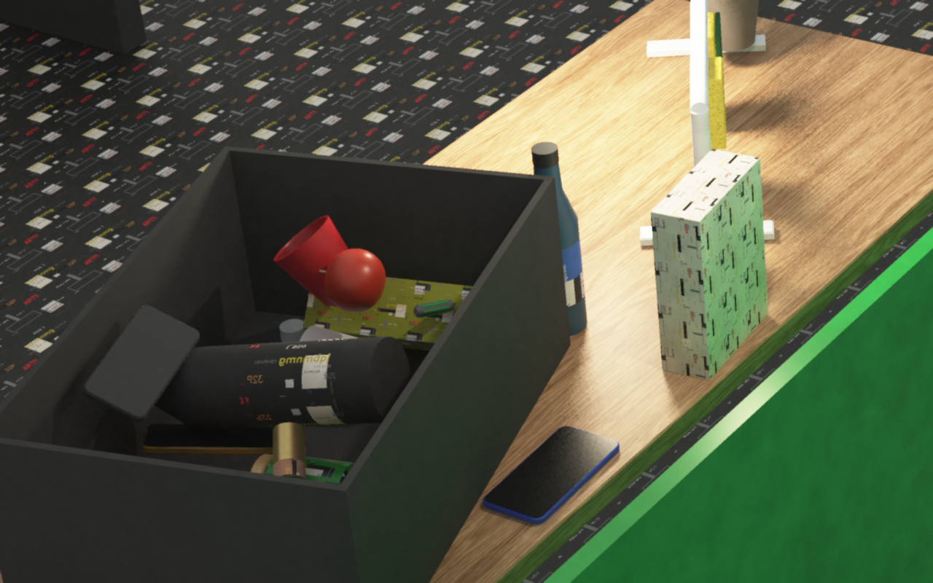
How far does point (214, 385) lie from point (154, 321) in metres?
0.11

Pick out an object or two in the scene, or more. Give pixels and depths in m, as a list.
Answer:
- cup (312, 256): 2.969 m
- cap (291, 330): 3.146 m

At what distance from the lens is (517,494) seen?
2.85 meters

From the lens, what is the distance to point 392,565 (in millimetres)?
2647

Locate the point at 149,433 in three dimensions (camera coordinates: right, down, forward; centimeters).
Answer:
(-33.5, 15.1, 288.0)

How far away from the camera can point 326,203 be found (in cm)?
310.5

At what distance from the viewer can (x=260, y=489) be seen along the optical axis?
255.3 centimetres

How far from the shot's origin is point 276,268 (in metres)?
3.18

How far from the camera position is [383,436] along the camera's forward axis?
8.496ft

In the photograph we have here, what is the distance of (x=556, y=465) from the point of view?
9.469ft

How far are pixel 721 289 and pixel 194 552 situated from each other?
2.293ft

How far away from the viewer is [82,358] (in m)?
2.84

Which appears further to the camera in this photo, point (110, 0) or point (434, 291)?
point (110, 0)

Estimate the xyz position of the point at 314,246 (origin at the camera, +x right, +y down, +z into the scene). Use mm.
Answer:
(-165, -49, 2967)

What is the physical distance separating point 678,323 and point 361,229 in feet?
1.27

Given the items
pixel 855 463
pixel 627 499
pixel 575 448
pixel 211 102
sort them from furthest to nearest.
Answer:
1. pixel 211 102
2. pixel 627 499
3. pixel 575 448
4. pixel 855 463

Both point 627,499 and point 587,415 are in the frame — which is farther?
point 627,499

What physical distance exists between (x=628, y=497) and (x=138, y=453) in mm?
1392
